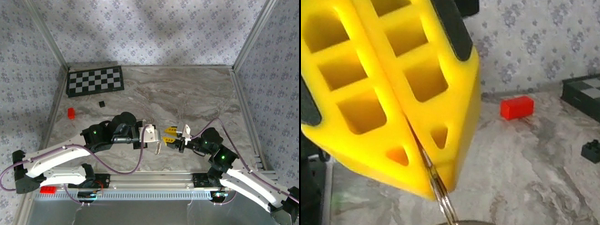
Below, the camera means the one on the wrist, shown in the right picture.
the surface at column 367, row 3 distance from viewpoint (centimeters) ... 9.9
distance from camera to the surface at column 436, row 89 (centimeters) ... 10.5
the surface at column 422, row 60 distance from lens (centimeters) ... 9.8
the surface at column 445, row 174 z-depth (centimeters) ... 9.7
the surface at column 593, row 197 distance from viewpoint (centimeters) ... 46.7
which nearer the surface at column 490, row 131 or the surface at column 503, row 44 ... surface at column 490, row 131
